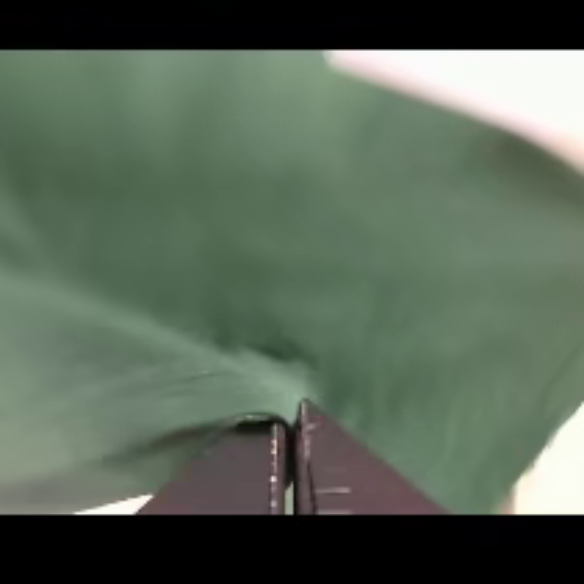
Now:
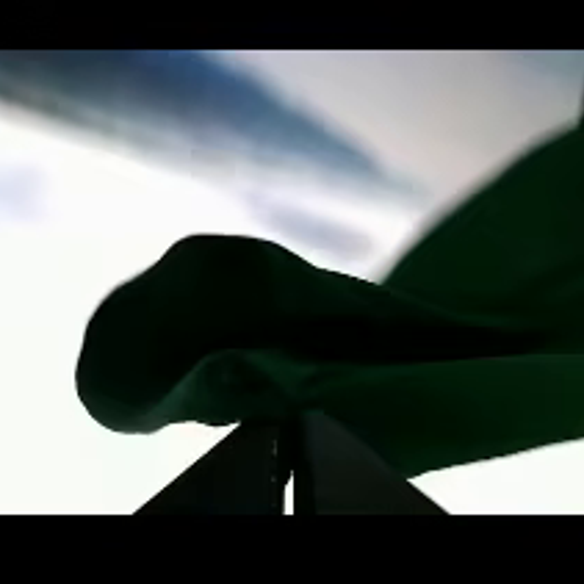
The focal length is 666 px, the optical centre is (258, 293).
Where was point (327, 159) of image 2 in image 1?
out of view
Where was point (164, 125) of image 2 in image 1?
out of view
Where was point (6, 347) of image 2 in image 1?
out of view
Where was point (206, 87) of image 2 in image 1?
out of view
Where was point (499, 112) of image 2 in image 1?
out of view
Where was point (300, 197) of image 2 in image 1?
out of view
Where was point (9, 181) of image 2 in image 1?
out of view
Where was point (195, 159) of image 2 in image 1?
out of view
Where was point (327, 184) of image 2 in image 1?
out of view
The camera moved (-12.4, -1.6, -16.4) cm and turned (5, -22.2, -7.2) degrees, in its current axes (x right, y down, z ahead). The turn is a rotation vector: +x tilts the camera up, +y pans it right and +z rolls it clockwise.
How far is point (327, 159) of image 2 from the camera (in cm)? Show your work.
In image 1: out of view, so can't triangulate
Depth by eye ≈ 48.1 cm
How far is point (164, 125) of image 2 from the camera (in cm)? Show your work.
In image 1: out of view, so can't triangulate
Depth by eye ≈ 43.3 cm
